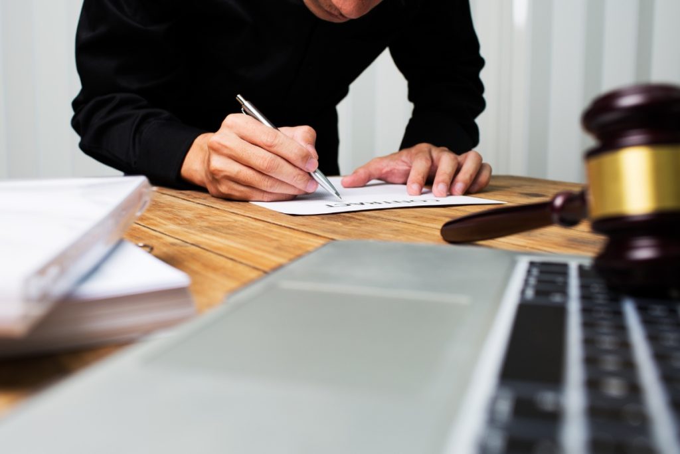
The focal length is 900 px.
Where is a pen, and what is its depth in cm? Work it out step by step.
Location: (263, 120)
Opposite edges: (237, 94), (340, 199)
Size in pixels = sqrt((340 - 237)**2 + (199 - 94)**2) = 147 px
Actual size ~ 14.9 cm
Distance = focal length * actual size / size in pixels = 900 * 14.9 / 147 = 91.2 cm
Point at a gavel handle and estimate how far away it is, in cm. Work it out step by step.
Location: (517, 219)
Opposite edges: (441, 233), (586, 205)
Size in pixels = sqrt((586 - 441)**2 + (233 - 205)**2) = 148 px
Actual size ~ 9.9 cm
Distance = focal length * actual size / size in pixels = 900 * 9.9 / 148 = 60.2 cm
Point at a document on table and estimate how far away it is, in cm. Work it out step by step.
Location: (367, 199)
Opposite edges: (253, 203), (504, 203)
Size in pixels = 504 - 253 = 251 px
Actual size ~ 24.0 cm
Distance = focal length * actual size / size in pixels = 900 * 24.0 / 251 = 86.1 cm
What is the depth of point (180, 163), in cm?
93.9
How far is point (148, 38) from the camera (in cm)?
102.9
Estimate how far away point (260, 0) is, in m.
1.075
